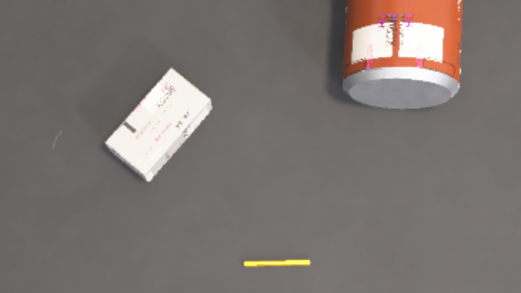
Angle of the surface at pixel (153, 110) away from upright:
90°
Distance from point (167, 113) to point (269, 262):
4.1in
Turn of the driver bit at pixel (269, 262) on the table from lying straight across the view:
2°
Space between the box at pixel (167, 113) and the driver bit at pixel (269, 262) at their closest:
2.9in
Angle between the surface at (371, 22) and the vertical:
51°
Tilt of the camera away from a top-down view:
14°
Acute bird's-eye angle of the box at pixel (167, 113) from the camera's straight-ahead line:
39°
